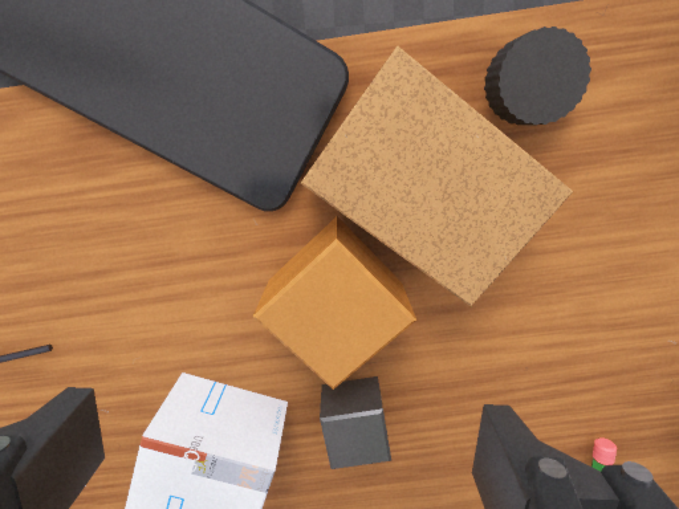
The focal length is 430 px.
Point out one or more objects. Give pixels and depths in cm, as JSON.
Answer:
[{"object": "cap", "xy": [537, 77], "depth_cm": 16.7}, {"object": "box", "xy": [434, 179], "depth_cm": 15.1}, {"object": "phone", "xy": [185, 82], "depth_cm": 17.6}, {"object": "cube", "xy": [334, 304], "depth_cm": 16.4}]

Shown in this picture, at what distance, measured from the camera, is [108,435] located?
0.235 m

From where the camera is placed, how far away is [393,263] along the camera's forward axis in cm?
20.7

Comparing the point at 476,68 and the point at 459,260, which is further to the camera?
the point at 476,68

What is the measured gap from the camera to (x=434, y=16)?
17.7cm

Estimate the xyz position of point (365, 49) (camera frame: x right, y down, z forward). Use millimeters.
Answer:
(11, -86, 180)

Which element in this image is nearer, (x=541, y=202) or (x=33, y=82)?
(x=541, y=202)

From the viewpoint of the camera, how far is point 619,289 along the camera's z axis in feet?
0.693

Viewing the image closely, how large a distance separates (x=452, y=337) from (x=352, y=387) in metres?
0.057

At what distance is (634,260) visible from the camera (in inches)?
8.14

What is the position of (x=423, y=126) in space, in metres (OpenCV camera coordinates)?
(0.029, -0.044, 0.146)

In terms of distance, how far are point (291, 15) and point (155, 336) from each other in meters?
0.163

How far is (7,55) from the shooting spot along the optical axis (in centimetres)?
17.3

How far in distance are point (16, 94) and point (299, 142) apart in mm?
124

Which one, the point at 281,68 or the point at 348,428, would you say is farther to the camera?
the point at 348,428

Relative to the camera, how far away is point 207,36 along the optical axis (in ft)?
0.561

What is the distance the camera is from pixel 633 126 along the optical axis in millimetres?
189

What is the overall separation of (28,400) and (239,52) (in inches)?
8.29
